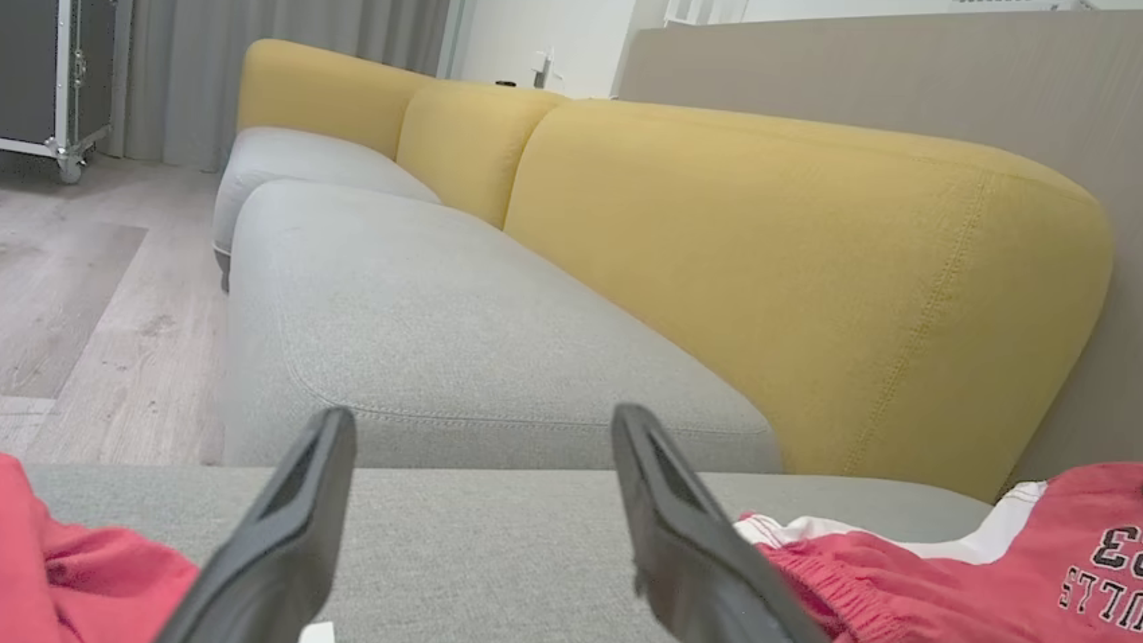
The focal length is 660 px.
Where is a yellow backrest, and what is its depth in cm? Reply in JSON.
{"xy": [870, 267], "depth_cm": 69.9}
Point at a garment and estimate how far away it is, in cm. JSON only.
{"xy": [1061, 630], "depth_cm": 31.3}
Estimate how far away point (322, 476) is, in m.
0.086
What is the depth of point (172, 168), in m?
3.028
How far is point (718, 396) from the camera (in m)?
0.735
